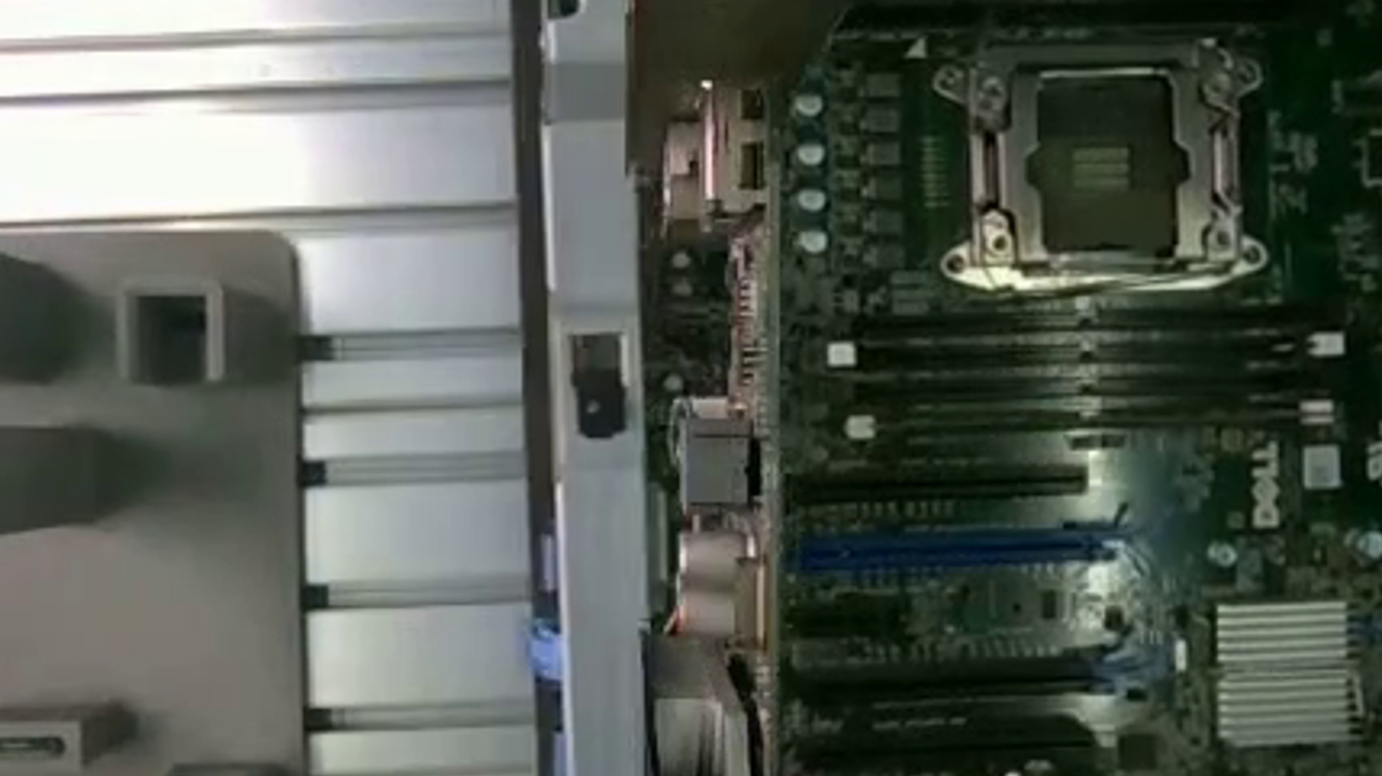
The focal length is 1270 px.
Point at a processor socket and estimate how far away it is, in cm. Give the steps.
Location: (1106, 143)
Opposite edges: (973, 171), (1237, 164)
Apparent span = sqrt((1237 - 973)^2 + (171 - 164)^2) = 264 px
True span: about 8.2 cm
Depth = focal length * true span / apparent span = 1270 * 8.2 / 264 = 39.4 cm
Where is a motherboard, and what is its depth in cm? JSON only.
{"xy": [1135, 362], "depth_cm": 39.2}
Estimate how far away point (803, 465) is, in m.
0.391
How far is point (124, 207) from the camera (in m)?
0.404
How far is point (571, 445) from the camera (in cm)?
24.0
